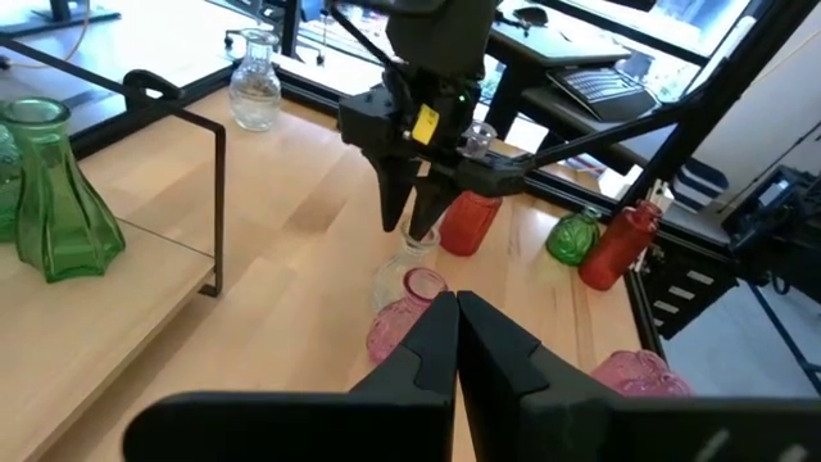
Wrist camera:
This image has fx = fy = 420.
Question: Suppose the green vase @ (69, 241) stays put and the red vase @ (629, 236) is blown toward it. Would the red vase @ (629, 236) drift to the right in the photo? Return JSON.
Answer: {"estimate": "no"}

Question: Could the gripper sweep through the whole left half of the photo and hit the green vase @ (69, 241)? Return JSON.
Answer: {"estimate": "yes"}

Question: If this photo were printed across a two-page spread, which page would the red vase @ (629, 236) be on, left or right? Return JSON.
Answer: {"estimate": "right"}

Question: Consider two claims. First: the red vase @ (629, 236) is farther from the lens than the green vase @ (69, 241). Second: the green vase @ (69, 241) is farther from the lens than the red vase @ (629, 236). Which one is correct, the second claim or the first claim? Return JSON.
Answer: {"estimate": "the first claim"}

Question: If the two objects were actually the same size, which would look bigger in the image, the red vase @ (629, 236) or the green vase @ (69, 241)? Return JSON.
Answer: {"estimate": "the green vase"}

